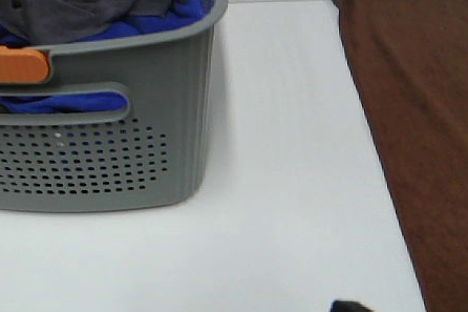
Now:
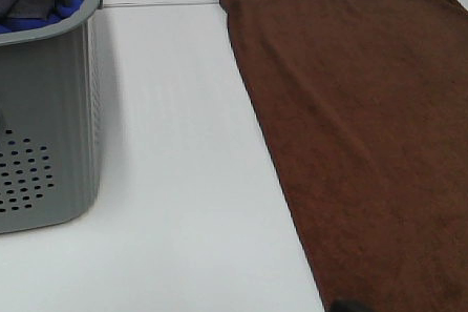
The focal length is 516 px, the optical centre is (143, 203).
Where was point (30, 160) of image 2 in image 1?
[150, 146]
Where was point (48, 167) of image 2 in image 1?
[164, 153]
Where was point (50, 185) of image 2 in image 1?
[164, 169]
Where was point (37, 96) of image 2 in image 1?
[163, 89]
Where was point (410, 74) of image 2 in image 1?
out of view
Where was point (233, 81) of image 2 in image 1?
[342, 77]
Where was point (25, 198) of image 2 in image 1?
[140, 179]
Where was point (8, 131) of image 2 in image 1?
[135, 120]
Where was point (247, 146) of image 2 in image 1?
[352, 142]
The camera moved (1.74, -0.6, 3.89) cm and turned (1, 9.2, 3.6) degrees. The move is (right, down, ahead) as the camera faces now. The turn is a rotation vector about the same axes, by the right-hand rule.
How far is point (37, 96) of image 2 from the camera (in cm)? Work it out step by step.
Same point in image 1: (163, 89)
Lens distortion: small
Corrected for the turn = (163, 89) rotated by (-1, -9.2, -3.6) degrees = (73, 99)
Disparity in x = 73 - 37 = 36 px
Pixels from centre = 73 - 143 = -70 px
Depth = (focal length * move right - pixels from centre * move ahead) / disparity = (516 * 1.74 - (-70) * 3.89) / 36 = (897.84 - (-272.3)) / 36 = 1170.14 / 36 = 32.5 cm
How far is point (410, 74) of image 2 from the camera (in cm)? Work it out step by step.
Same point in image 1: out of view, so can't triangulate
Depth by eye ≈ 60.2 cm
